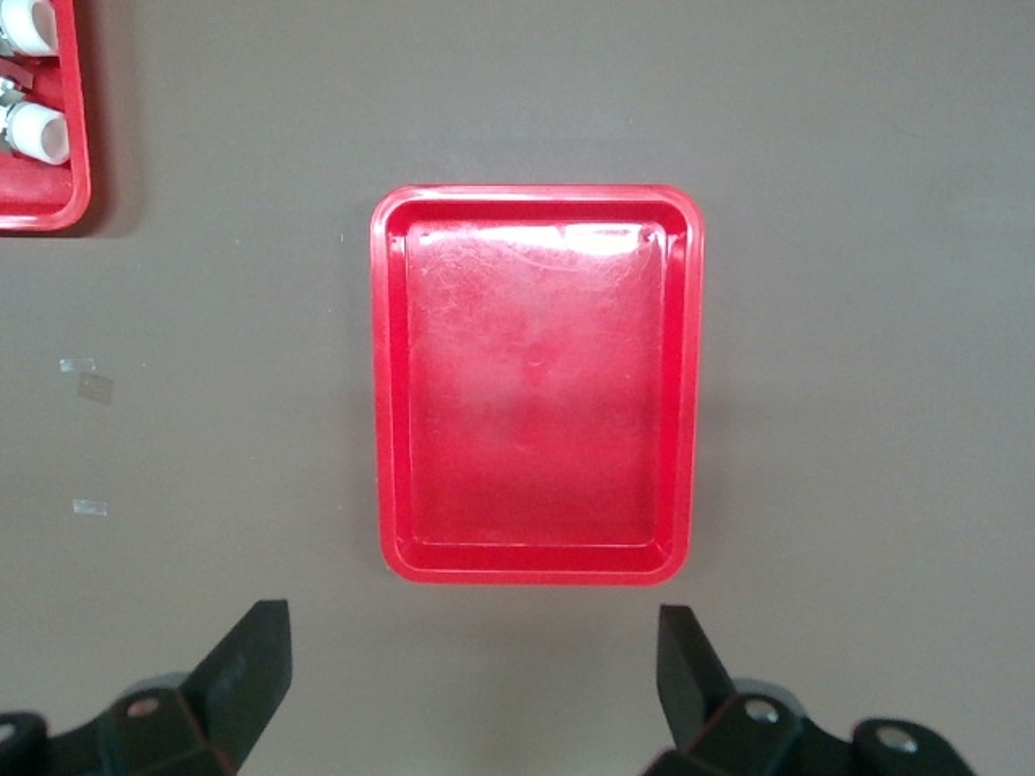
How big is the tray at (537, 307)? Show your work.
Actual size ~ 32.8 cm
Opposite edges: (536, 186), (536, 582)
Apparent size = 582 - 186 = 396 px
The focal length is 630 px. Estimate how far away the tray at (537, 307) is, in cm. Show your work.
Distance from the camera = focal length * actual size / apparent size = 630 * 32.8 / 396 = 52.2 cm
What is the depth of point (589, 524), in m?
0.560
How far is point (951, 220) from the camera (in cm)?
51.3
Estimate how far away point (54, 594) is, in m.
0.584
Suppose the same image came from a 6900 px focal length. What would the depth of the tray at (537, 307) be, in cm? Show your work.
Distance from the camera = focal length * actual size / apparent size = 6900 * 32.8 / 396 = 571.5 cm
